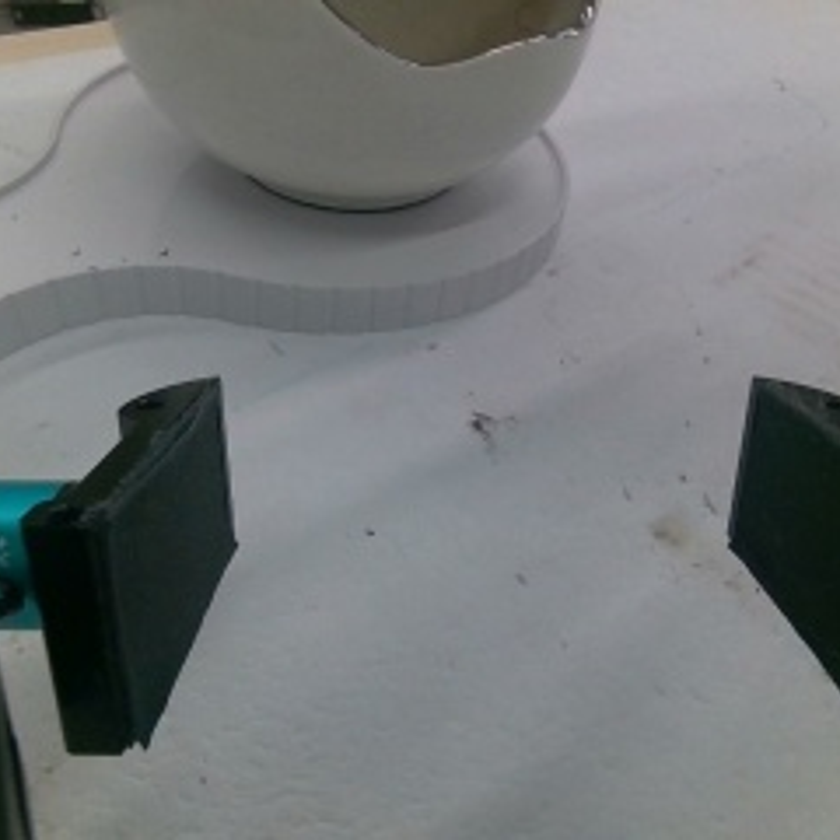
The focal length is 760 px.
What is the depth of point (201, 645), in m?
0.14
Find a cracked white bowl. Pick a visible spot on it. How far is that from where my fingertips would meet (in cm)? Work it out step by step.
Where the fingertips would meet: pixel (481, 470), depth ≈ 11.4 cm
Cracked white bowl: pixel (358, 96), depth ≈ 17.8 cm
Forward = object depth − fingertip depth = 17.8 − 11.4 = 6.4 cm
Right of the fingertips ≈ -2.3 cm
Down from the fingertips ≈ -8.3 cm
Straight-line distance = √(forward² + right² + down²) = √(6.4² + (-2.3)² + (-8.3)²) = 10.7 cm
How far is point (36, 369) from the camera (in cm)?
18.7
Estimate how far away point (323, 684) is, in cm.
14.2
